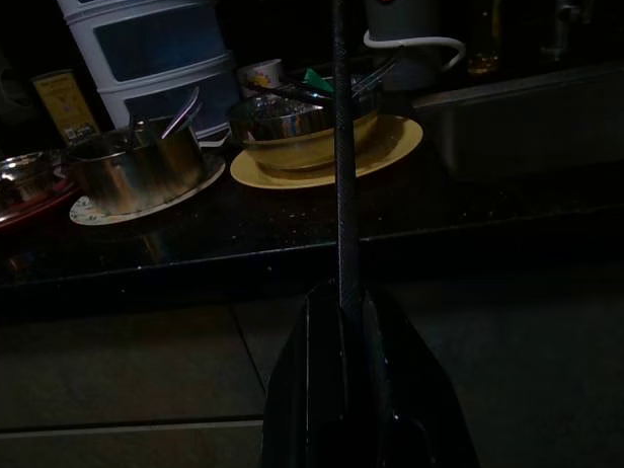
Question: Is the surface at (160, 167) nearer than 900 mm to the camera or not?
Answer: yes

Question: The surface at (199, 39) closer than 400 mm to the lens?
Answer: no

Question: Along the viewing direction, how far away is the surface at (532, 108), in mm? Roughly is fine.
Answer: approximately 587 mm

